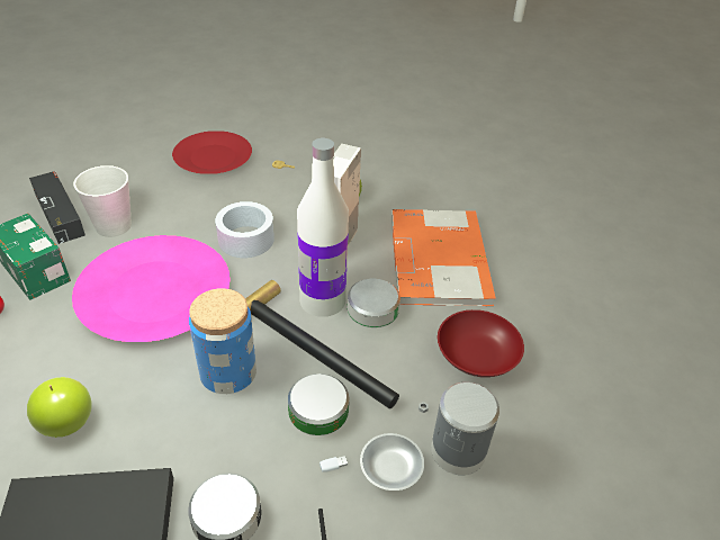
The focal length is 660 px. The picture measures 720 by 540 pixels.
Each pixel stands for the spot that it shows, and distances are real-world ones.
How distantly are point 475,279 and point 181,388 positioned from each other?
50.7 cm

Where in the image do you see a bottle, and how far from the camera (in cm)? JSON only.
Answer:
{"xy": [323, 237], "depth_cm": 95.8}

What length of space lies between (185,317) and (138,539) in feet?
1.199

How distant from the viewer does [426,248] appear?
1.179 m

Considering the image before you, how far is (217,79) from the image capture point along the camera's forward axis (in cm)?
164.5

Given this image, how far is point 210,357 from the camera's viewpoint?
892 millimetres

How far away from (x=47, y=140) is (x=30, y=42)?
511mm

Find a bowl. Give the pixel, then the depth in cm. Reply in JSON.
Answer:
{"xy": [480, 343], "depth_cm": 103.8}

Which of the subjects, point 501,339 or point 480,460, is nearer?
point 480,460

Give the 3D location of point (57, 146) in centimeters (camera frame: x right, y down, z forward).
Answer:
(-63.8, -26.0, 139.9)

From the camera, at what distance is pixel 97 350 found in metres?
1.003

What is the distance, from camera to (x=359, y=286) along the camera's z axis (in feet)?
3.533

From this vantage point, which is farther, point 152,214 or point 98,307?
point 152,214

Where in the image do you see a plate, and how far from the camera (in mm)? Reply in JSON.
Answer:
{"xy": [212, 152], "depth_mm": 1400}

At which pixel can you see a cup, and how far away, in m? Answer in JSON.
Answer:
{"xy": [107, 206], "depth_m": 1.138}

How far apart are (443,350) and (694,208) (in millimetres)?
678

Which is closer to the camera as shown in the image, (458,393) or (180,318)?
(458,393)

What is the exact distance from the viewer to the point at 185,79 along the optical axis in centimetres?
163.8

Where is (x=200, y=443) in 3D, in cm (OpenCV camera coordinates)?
(-21.4, 23.4, 89.3)

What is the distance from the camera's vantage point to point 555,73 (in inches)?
68.52

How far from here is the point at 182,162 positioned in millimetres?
1353
